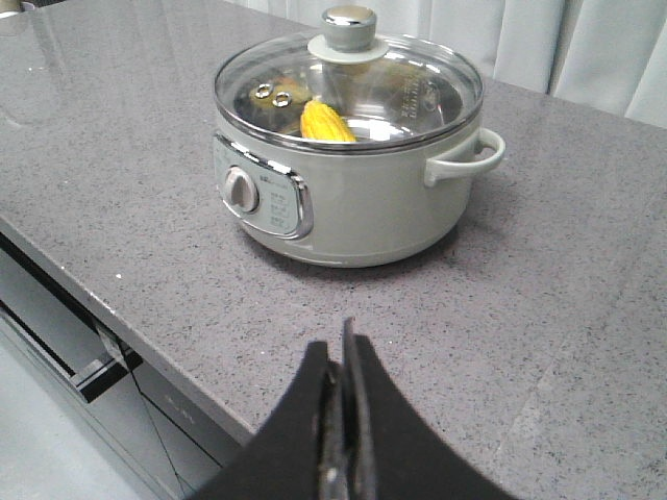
Input: Estimate the true distance between the corn at (325, 124) and the spot at pixel (360, 381).
Output: 42.3 centimetres
Input: Estimate the true distance between the pot at (365, 199) and the spot at pixel (105, 474).
Output: 104.9 centimetres
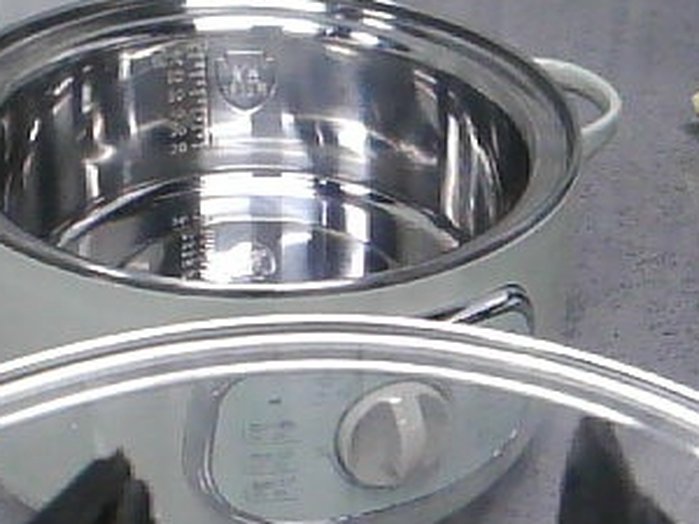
Input: Estimate the true distance between the spot at pixel (502, 147) and the spot at pixel (168, 61).
Output: 15.8 centimetres
Input: Estimate the true distance between the spot at pixel (113, 196) and the spot at pixel (103, 210).
Output: 0.8 centimetres
